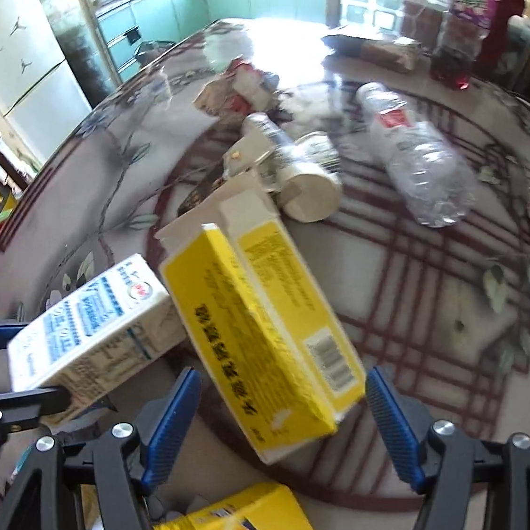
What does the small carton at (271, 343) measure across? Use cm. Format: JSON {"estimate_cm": 6.7}
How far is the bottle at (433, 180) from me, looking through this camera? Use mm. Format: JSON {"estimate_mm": 168}
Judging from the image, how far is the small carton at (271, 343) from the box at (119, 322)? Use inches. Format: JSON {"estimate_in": 3.2}
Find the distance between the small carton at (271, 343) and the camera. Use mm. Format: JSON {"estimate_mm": 118}
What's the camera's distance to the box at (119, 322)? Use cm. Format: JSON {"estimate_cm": 13.2}
